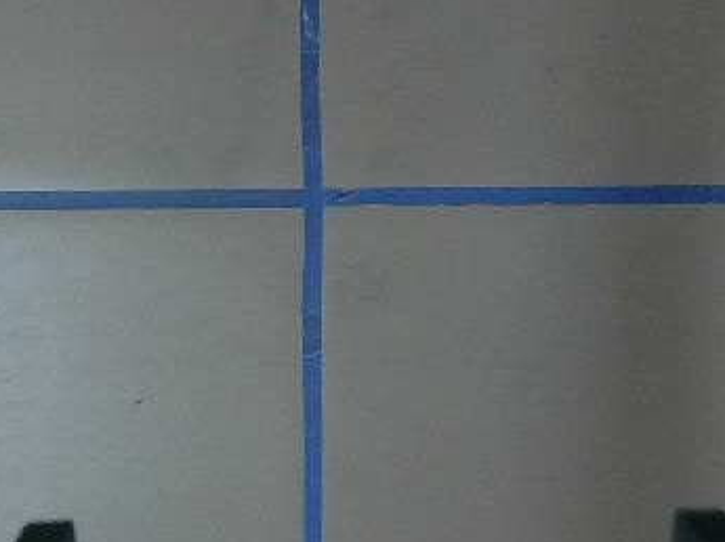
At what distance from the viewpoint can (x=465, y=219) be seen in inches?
20.37

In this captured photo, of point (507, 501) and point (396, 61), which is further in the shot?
point (507, 501)

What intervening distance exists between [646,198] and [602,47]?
8.3 centimetres

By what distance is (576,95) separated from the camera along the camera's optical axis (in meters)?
0.511

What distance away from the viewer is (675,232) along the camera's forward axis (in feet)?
1.723

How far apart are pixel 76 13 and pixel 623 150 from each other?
294 millimetres

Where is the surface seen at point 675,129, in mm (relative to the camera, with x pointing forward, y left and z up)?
(517, -163, 74)

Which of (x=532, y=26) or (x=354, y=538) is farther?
(x=354, y=538)

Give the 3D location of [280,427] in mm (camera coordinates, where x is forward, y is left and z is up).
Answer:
(528, 44, -83)

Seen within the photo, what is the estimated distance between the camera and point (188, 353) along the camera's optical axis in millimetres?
519

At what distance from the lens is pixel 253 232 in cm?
51.2

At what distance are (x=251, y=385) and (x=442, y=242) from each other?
12.7cm

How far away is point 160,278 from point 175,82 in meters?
0.103

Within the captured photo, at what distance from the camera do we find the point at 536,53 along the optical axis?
507 millimetres

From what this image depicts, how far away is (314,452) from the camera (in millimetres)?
531

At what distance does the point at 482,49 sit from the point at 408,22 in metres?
0.041

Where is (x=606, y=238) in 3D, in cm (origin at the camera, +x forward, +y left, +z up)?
(52.3, -12.8, 1.8)

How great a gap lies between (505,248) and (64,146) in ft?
0.781

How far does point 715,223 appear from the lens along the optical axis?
1.725ft

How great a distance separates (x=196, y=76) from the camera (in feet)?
1.634
